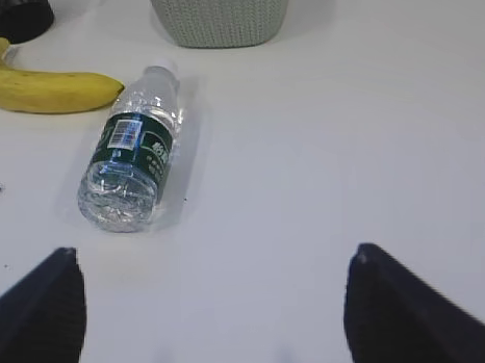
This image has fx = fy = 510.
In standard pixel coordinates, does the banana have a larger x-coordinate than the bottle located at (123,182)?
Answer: no
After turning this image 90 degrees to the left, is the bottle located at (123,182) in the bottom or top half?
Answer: bottom
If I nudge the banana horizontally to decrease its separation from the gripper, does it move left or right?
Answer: right
